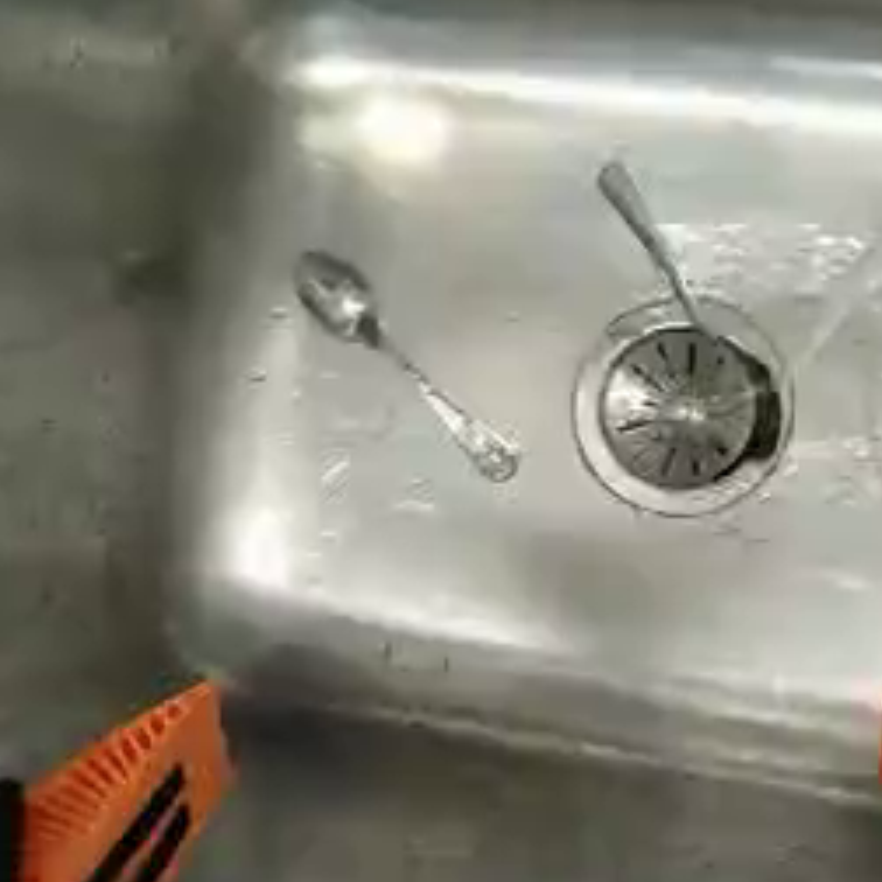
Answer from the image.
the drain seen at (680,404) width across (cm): 10.8
